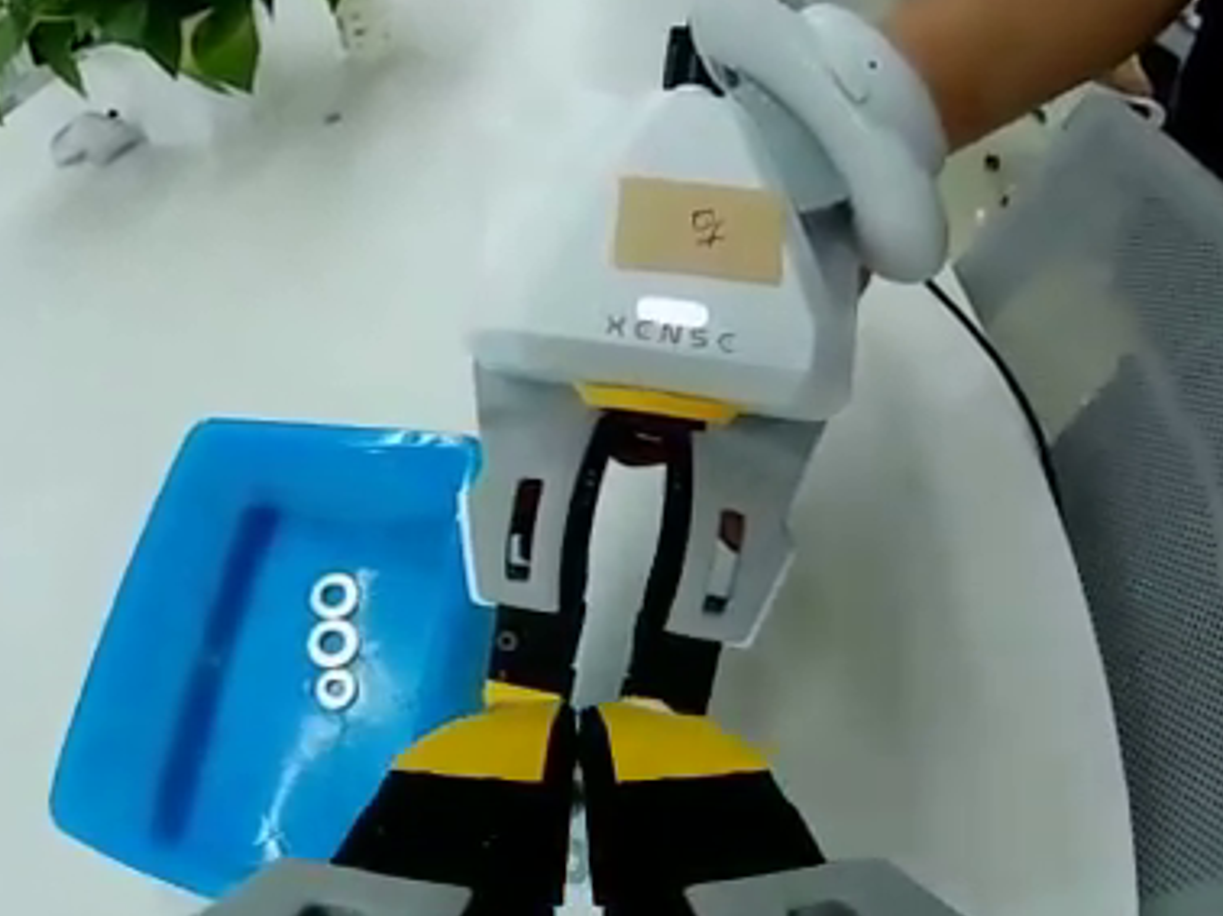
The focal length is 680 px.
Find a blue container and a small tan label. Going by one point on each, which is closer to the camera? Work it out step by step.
Blue container: at (296, 632), depth ~ 23.4 cm
Small tan label: at (677, 228), depth ~ 9.9 cm
Compare the depths: 9.9 < 23.4
Closer to the camera: small tan label
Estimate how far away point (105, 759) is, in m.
0.160
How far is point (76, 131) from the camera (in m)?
0.527
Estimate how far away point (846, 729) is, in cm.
21.0
